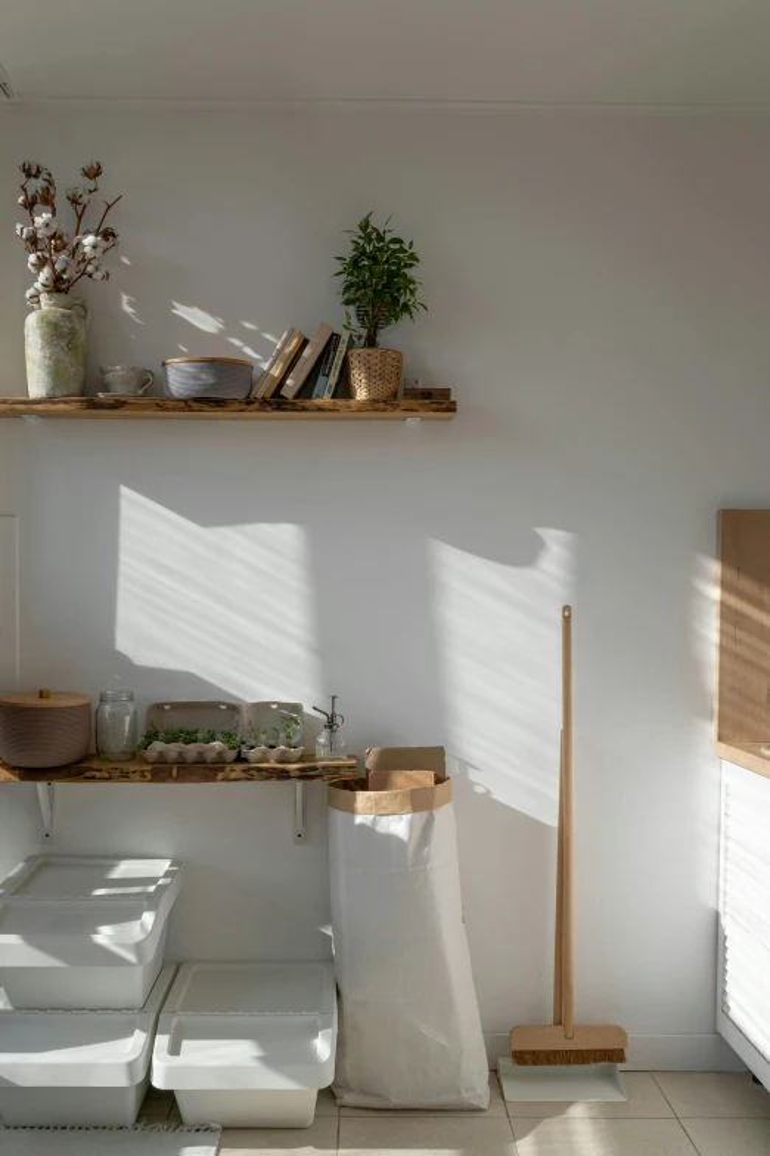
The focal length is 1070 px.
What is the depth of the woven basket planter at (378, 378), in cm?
264.1
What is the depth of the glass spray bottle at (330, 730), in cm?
268.8
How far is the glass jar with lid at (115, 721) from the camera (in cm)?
267.0
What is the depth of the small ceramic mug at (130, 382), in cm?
267.4
